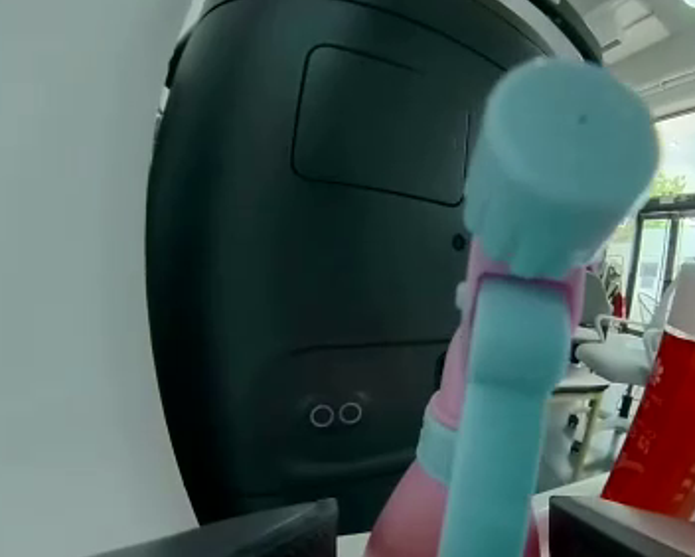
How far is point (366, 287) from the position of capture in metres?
0.264

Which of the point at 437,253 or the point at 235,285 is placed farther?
the point at 437,253

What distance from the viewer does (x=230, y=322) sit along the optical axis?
247mm

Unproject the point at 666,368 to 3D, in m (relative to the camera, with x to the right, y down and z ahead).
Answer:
(0.143, 0.032, 0.081)

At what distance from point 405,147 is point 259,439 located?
0.952 feet

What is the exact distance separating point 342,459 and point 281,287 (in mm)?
168

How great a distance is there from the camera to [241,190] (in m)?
0.246

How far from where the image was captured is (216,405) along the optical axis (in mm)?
249

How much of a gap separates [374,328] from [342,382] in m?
0.056

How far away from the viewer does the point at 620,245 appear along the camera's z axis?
4.359m

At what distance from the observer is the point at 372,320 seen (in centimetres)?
26.6

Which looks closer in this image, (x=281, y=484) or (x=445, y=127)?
(x=281, y=484)

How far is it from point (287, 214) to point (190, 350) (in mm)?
135

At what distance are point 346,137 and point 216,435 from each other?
10.93 inches

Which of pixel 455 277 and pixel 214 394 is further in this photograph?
pixel 455 277

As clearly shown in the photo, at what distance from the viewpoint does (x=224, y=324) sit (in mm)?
247

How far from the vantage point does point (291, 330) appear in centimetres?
25.4

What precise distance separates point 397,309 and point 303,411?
12.6cm

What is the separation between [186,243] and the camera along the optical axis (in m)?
0.247

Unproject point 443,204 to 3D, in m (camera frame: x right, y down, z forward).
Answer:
(0.087, -0.074, 0.282)

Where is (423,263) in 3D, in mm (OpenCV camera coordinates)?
(69, -15, 277)
